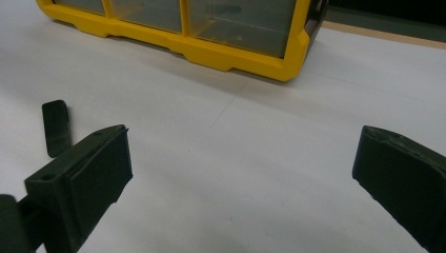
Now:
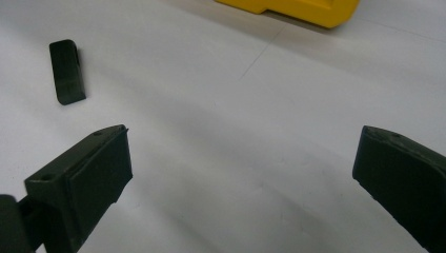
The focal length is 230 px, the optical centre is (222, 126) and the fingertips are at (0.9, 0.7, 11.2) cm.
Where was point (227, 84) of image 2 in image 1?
[200, 132]
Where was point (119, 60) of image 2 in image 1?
[105, 116]
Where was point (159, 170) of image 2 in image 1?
[140, 211]
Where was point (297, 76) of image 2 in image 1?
[259, 122]
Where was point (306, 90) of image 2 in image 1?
[268, 133]
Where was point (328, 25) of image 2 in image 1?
[283, 79]
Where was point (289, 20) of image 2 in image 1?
[252, 76]
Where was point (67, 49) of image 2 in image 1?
[58, 108]
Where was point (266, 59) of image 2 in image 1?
[233, 109]
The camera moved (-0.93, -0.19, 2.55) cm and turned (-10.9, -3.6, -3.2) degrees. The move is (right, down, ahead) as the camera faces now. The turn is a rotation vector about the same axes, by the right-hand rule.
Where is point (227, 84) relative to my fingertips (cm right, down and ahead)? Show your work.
Same point in image 1: (200, 132)
Lens distortion: small
With the camera's turn undone = (200, 132) rotated by (10.9, 3.6, 3.2) degrees = (215, 87)
Shift in x = 215 - 227 = -12 px
Pixels from centre = 215 - 222 = -7 px
Depth = (focal length × move right - pixels from centre × move ahead) / shift = (230 × (-0.93) - (-7) × 2.55) / (-12) = (-213.9 - (-17.85)) / (-12) = -196.05 / (-12) = 16.3 cm
Right of the camera = (x - centre x) × depth / focal length = (227 - 222) × 16.3 / 230 = 0.4 cm
Down from the camera = (y - centre y) × depth / focal length = (84 - 126) × 16.3 / 230 = -3.0 cm
From the fingertips = (right, down, depth) - fingertips = (0.4, -3.0, 16.3) - (0.9, 0.7, 11.2) = (-0.5, -3.7, 5.1) cm
Would the fingertips close on that exact spot? no
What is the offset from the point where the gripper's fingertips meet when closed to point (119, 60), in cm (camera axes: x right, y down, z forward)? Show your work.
Same point in image 1: (105, 116)
Lens distortion: small
With the camera's turn undone = (105, 116) rotated by (10.9, 3.6, 3.2) degrees = (122, 66)
Shift in y = 66 - 60 = 6 px, too small to triangulate
Depth ≈ 18.0 cm
Right of the camera = (x - centre x) × depth / focal length = (119 - 222) × 18.0 / 230 = -8.1 cm
Down from the camera = (y - centre y) × depth / focal length = (60 - 126) × 18.0 / 230 = -5.2 cm
From the fingertips = (right, down, depth) - fingertips = (-8.1, -5.2, 18.0) - (0.9, 0.7, 11.2) = (-9.0, -5.9, 6.8) cm
Would the fingertips close on that exact spot? no
